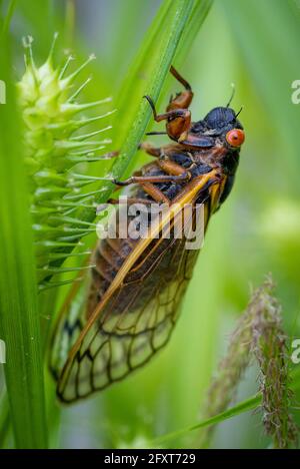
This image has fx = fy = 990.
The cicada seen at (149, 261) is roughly 1.2 cm across.
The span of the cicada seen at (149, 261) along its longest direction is 4.3 cm.
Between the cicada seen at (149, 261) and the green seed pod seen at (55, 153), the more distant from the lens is the cicada.
